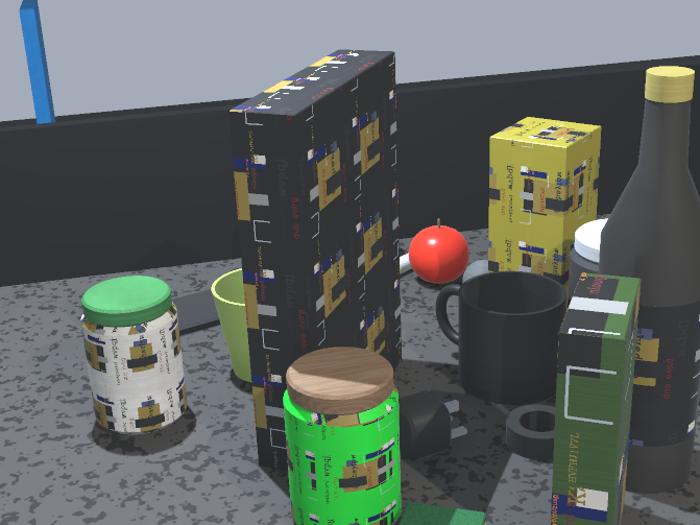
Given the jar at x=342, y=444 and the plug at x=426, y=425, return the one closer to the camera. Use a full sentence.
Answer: Of the two, the jar at x=342, y=444 and the plug at x=426, y=425, the one nearest the camera is the jar.
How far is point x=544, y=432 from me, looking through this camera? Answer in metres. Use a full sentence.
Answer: In this image, the depth of point x=544, y=432 is roughly 0.833m.
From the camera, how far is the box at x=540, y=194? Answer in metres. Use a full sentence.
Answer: The range from the camera to the box at x=540, y=194 is 0.960m.
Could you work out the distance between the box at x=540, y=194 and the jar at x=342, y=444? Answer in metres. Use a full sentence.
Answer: The vector from the box at x=540, y=194 to the jar at x=342, y=444 has a length of 0.356m.
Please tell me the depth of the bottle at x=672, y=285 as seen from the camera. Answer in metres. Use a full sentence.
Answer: The bottle at x=672, y=285 appears at a camera distance of 0.723m.
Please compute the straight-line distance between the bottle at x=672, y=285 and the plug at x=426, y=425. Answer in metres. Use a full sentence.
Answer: distance from the bottle at x=672, y=285 to the plug at x=426, y=425 is roughly 0.214m
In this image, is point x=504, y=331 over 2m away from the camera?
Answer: No.
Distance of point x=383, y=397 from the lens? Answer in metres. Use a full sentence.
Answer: Measured from the camera, point x=383, y=397 is 0.712m away.
